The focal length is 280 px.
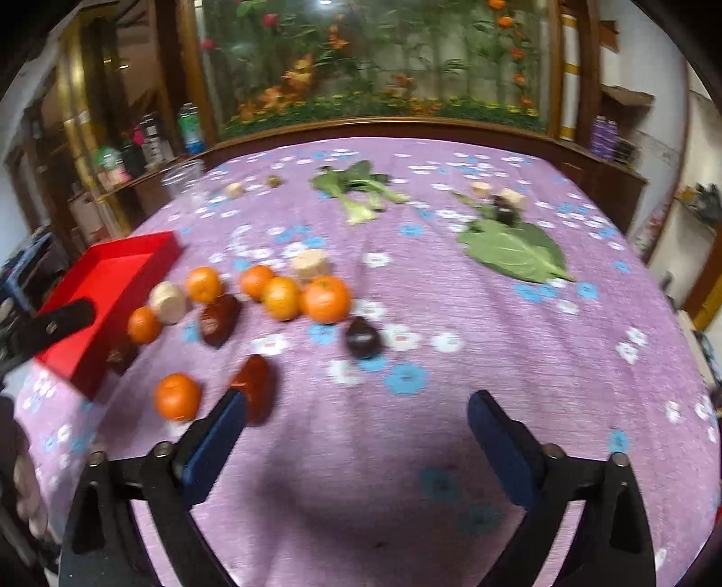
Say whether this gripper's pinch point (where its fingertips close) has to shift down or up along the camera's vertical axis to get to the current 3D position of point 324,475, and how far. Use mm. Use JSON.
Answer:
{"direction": "down", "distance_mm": 52}

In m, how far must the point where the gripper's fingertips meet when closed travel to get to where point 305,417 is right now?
0.050

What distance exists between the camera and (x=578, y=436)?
0.120 metres

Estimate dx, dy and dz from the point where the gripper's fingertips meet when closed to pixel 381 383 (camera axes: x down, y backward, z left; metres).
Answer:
(0.008, -0.039, -0.014)

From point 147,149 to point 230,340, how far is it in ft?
6.251

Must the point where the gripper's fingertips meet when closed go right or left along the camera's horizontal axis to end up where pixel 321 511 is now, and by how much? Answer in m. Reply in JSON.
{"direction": "left", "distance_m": 0.020}

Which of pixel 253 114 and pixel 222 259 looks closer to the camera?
pixel 222 259

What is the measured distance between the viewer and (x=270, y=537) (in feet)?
0.342

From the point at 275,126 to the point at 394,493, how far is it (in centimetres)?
150.4

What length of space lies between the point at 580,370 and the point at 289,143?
1423 mm

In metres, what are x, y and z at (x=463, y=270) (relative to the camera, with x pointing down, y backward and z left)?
(-0.037, -0.235, -0.096)

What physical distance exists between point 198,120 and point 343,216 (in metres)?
1.452

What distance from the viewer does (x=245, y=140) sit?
1139mm

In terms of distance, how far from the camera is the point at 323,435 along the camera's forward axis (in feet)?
0.482

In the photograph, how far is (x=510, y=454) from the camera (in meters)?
0.067

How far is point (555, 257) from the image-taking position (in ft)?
0.782

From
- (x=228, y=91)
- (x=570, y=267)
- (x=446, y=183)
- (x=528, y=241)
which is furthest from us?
(x=228, y=91)

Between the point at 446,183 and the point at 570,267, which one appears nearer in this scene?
the point at 570,267

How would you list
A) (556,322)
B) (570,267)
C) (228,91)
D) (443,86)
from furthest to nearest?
(228,91) → (443,86) → (570,267) → (556,322)

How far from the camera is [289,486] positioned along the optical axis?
0.413 ft

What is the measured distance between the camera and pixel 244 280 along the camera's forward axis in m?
0.215

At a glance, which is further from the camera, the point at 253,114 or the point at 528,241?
the point at 253,114

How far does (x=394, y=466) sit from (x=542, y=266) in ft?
0.732

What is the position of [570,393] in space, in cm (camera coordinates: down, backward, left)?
(5.6, -14.2, -14.6)

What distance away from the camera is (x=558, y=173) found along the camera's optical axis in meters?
0.423

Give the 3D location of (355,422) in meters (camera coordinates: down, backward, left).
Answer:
(0.064, -0.152, 0.001)

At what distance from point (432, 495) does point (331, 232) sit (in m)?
0.261
